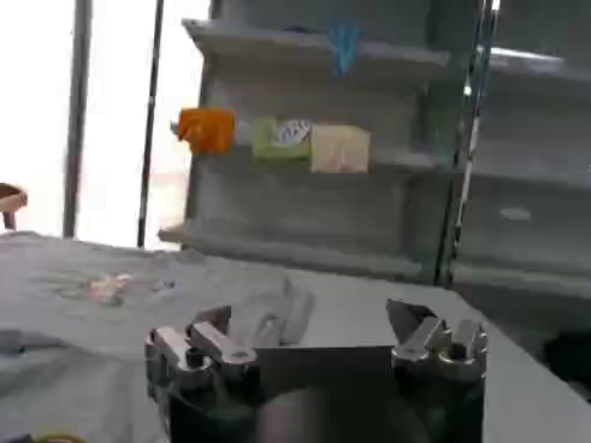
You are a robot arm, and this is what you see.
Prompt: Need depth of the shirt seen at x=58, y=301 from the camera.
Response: approximately 0.468 m

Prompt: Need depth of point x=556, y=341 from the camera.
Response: approximately 1.476 m

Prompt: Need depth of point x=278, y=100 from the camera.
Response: approximately 1.677 m

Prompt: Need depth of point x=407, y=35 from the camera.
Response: approximately 1.627 m

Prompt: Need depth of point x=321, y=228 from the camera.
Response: approximately 1.573 m

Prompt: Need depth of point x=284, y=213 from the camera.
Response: approximately 1.701 m

